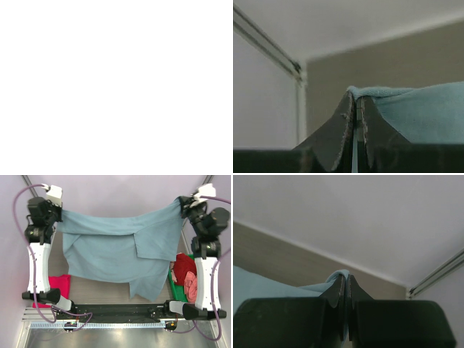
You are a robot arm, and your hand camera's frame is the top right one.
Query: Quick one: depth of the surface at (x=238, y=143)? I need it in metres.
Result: 0.547 m from the camera.
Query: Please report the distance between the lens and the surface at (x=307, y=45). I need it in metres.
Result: That's 0.721 m.
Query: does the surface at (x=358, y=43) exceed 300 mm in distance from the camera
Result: Yes.
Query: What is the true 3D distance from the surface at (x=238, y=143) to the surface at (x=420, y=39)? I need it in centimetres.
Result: My estimate is 43.8 cm.
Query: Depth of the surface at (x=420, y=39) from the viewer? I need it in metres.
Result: That's 0.696 m.
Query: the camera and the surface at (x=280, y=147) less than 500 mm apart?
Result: No.
